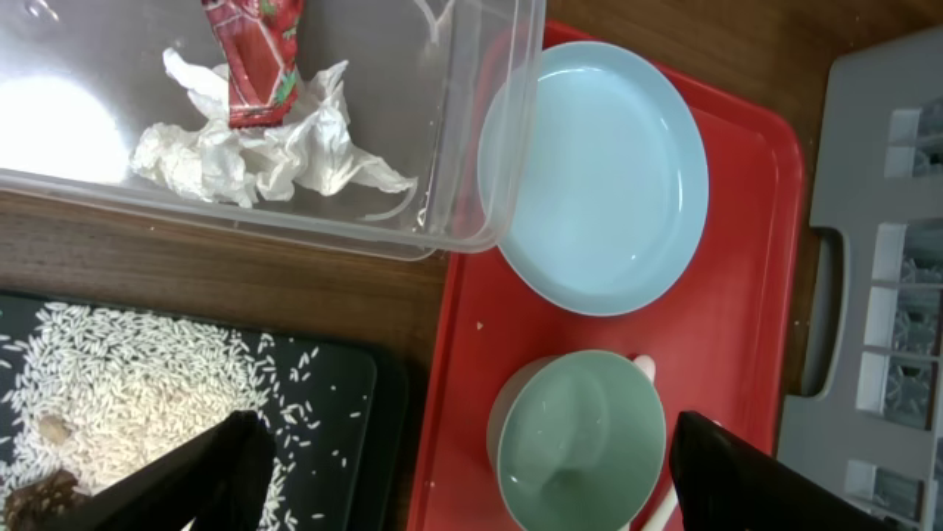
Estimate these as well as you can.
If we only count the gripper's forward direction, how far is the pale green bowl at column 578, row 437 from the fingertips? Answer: 177 mm.
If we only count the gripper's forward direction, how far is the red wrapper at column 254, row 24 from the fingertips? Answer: 186 mm.
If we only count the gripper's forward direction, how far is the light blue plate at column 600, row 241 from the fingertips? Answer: 246 mm.
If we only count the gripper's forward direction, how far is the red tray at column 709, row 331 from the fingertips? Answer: 251 mm.
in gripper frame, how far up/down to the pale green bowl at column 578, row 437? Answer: 181 mm down.
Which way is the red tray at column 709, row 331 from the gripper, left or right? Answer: Right.
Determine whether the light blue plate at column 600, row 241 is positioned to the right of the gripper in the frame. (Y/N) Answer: Y.
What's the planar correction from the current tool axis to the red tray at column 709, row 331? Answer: 190 mm right / 142 mm down.
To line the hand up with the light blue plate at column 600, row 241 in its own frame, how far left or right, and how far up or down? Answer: 91 mm right / 62 mm down.
